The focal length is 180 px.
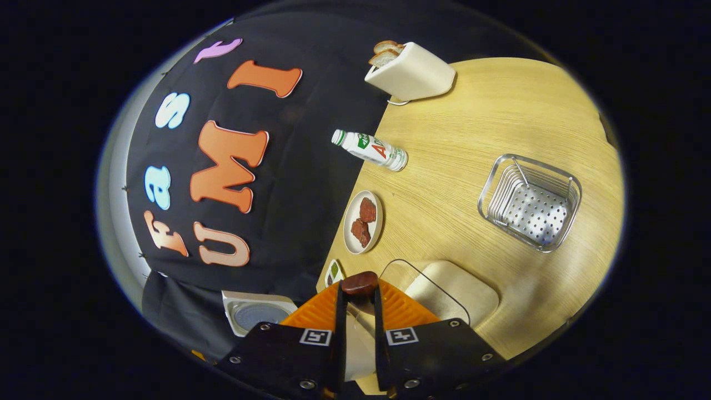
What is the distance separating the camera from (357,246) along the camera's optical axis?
1.712ft

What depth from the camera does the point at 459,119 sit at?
0.929ft

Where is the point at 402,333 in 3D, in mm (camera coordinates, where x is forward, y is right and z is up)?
(62, 22, -70)

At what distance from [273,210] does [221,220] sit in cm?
27.5

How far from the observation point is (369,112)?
0.650m

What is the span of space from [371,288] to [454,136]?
1.115ft

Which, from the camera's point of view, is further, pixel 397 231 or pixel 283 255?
pixel 283 255

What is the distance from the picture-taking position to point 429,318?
76 millimetres

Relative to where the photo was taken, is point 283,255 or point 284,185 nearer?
point 284,185

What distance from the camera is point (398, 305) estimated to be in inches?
3.77

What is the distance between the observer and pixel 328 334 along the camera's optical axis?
0.062m

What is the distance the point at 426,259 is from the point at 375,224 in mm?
204

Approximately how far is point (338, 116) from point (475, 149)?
0.547m

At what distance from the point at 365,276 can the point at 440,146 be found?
33.1cm

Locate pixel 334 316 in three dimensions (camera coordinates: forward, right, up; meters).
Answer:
(0.084, -0.014, -0.076)

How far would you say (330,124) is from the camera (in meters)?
0.625

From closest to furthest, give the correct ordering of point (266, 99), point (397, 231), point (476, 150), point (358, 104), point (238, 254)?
point (476, 150)
point (397, 231)
point (266, 99)
point (358, 104)
point (238, 254)

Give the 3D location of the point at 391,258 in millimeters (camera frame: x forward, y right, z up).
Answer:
(393, 79, -145)

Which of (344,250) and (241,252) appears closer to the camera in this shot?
(344,250)

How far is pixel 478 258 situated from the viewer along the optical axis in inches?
8.18

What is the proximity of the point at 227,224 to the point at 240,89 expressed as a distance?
671 millimetres

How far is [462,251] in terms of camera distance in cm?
23.8

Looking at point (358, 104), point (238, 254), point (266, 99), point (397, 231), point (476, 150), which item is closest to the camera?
point (476, 150)
